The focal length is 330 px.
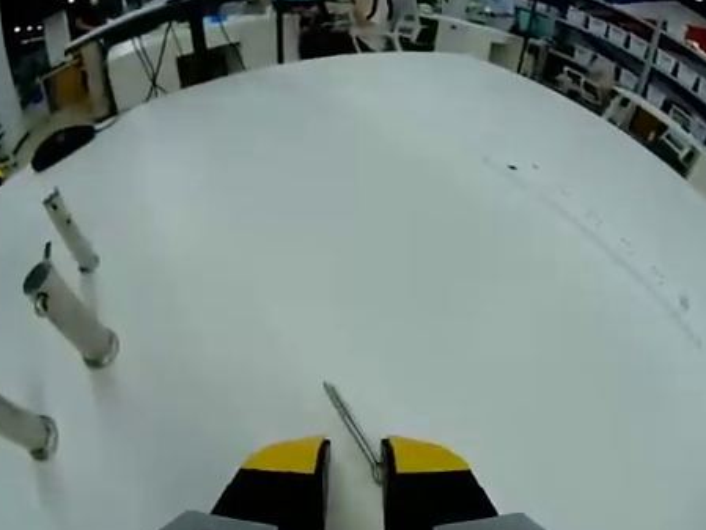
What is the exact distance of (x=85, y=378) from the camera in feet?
0.425

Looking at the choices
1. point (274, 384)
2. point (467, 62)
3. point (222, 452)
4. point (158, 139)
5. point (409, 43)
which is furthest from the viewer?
point (409, 43)

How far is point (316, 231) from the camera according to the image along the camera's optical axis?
0.214 meters

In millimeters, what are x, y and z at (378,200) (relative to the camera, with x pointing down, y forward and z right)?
(-47, 241, 18)

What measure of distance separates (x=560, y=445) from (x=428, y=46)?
12.700 ft

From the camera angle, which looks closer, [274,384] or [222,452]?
[222,452]

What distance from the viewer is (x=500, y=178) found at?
0.284 meters

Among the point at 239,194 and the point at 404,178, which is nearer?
the point at 239,194

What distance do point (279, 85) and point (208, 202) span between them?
0.305 m

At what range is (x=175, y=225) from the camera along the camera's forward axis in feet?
0.703

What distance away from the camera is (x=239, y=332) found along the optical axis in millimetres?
159

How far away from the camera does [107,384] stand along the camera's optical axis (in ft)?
0.426

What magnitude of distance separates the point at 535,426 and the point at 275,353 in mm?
133

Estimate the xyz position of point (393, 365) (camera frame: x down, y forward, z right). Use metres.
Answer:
(0.047, 0.152, 0.020)

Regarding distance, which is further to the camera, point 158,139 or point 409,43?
point 409,43

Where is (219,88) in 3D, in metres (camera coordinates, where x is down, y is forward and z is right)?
(-0.284, 0.446, -0.208)

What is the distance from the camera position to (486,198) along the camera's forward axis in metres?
0.256

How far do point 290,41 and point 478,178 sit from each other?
2.002m

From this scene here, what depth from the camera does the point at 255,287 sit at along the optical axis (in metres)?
0.180

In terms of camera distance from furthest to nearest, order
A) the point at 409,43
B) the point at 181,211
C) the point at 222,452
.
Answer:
the point at 409,43
the point at 181,211
the point at 222,452

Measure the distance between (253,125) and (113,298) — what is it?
24.4cm

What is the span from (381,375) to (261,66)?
6.948ft

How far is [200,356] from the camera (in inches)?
5.83
